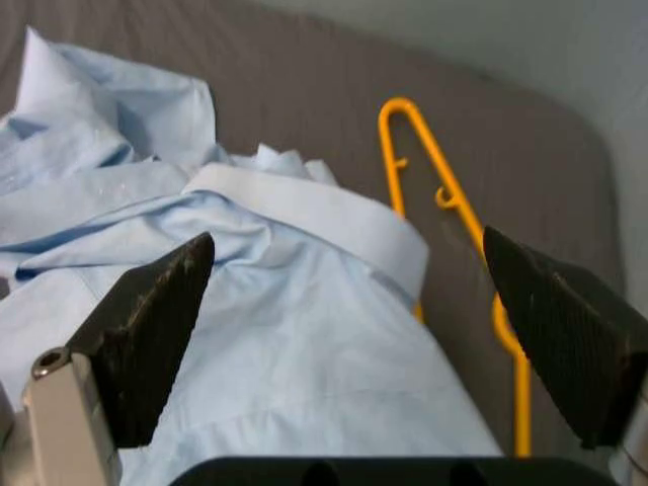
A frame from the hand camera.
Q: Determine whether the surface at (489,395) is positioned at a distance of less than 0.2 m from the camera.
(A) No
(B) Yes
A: (A) No
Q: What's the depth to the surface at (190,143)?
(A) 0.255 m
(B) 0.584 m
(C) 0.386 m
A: (C) 0.386 m
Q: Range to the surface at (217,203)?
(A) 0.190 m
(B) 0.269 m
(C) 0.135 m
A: (B) 0.269 m
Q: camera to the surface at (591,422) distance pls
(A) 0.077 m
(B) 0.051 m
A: (A) 0.077 m
